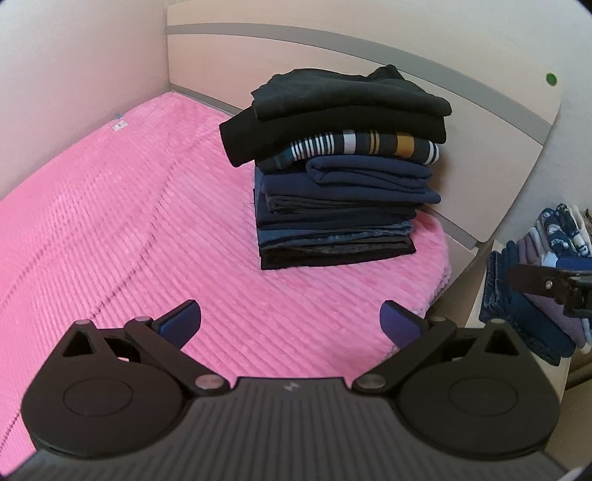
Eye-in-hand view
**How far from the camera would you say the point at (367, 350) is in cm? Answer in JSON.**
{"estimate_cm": 47.3}

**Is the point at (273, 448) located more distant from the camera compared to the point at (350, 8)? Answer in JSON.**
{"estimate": false}

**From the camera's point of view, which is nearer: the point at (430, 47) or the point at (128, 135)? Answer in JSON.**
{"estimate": "point at (430, 47)"}

